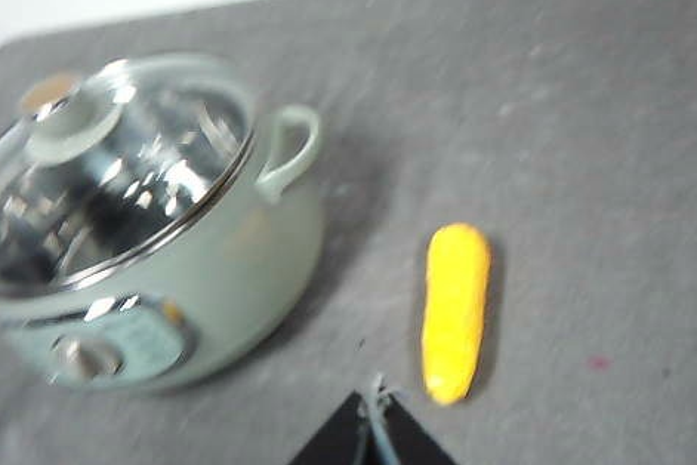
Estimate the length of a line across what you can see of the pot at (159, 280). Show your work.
True size: about 24.0 cm
Edges: (32, 368), (246, 86)
Size in the image = sqrt((246 - 32)^2 + (368 - 86)^2) = 354 px
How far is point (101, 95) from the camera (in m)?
0.438
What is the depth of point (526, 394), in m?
0.409
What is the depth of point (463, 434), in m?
0.405
